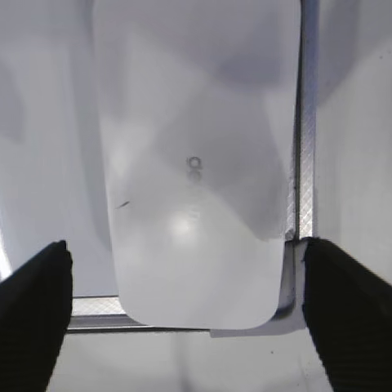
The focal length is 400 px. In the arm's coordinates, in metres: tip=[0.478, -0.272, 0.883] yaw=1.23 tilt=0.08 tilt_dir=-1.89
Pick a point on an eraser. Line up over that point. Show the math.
Eraser: at (196, 163)
Going straight down, the gripper lands at: (190, 220)
Gap right in the picture ≈ 0.002 m
Gap up in the picture ≈ 0.022 m
Picture right, in the arm's axes = (cos(yaw), sin(yaw)) = (cos(1.23), sin(1.23)) = (0.334, 0.942)
Picture up, in the arm's axes = (-sin(yaw), cos(yaw)) = (-0.942, 0.334)
Move = gap right × picture right + gap up × picture up = 0.002 × (0.334, 0.942) + 0.022 × (-0.942, 0.334) = (-0.020, 0.009) m
Target = tip + move = (0.478, -0.272) + (-0.020, 0.009) = (0.458, -0.263) m
Length of the move = √((-0.020)² + 0.009²) = 0.022 m
Lined up already (within 0.02 m)? 0.022 ≥ 0.02, so no
